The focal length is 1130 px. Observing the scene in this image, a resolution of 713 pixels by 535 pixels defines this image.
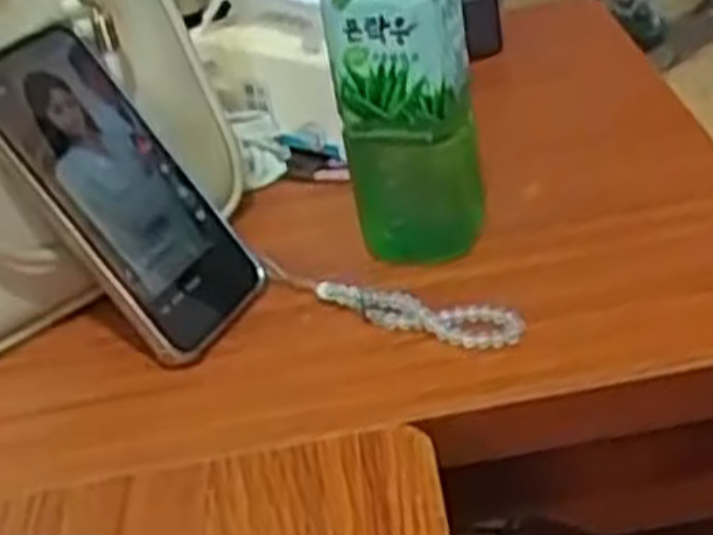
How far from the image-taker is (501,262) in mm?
582

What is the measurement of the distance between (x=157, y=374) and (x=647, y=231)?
0.848 feet

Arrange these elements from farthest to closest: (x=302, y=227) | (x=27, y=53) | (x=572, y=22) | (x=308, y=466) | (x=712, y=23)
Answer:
(x=712, y=23), (x=572, y=22), (x=302, y=227), (x=27, y=53), (x=308, y=466)

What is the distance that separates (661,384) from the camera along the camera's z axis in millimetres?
491

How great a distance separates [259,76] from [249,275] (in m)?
0.174

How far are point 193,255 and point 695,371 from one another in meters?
0.249

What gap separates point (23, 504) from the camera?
48.5cm

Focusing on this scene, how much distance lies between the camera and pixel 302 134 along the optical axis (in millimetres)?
709

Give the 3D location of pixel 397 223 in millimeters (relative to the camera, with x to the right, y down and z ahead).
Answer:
(21, -23, 588)

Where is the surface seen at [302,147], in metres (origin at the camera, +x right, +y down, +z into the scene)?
(-0.034, -0.076, 0.714)

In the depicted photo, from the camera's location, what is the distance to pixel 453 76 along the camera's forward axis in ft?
1.794

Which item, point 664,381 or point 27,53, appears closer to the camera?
point 664,381

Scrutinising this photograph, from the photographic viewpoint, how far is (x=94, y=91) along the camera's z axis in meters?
0.557

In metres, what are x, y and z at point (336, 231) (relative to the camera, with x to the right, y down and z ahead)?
(-0.011, -0.021, 0.664)

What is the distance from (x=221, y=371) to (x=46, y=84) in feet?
0.522

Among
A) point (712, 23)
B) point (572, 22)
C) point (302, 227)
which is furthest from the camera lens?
point (712, 23)

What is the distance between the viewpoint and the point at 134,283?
540 mm

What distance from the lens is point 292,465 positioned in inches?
18.68

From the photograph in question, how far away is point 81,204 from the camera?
0.546 m

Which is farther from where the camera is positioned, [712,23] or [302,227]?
[712,23]

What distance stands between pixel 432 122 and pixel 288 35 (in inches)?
7.31

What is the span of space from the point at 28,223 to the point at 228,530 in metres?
0.191
